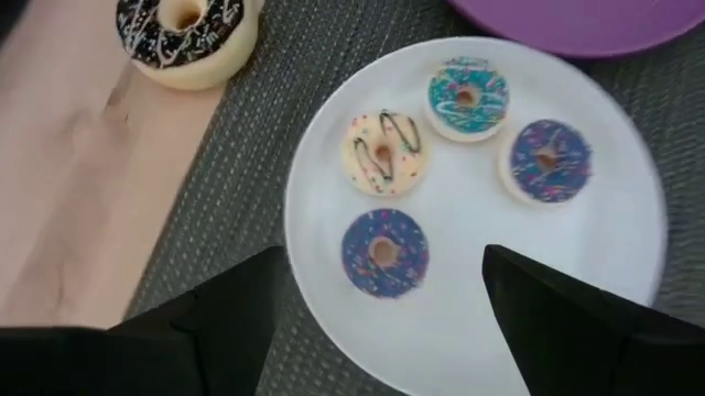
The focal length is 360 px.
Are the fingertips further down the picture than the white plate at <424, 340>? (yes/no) No.
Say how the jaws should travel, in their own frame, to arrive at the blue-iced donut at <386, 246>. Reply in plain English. The hand-frame displacement from the fingertips to the blue-iced donut at <386, 246> is 0.006 metres right, 0.032 metres down and 0.074 metres forward.
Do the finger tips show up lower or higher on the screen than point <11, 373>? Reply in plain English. The finger tips are higher in the picture.
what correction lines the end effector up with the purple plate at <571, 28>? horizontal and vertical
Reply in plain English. Slide 0.122 metres right and 0.082 metres up.
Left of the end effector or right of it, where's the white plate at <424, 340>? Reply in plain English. From what I can see, right.
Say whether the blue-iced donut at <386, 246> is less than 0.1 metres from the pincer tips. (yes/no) Yes
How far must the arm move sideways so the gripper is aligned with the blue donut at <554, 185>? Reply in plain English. 0.097 metres right to line up with the blue donut at <554, 185>.
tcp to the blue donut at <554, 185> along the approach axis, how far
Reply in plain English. Around 0.086 metres forward.
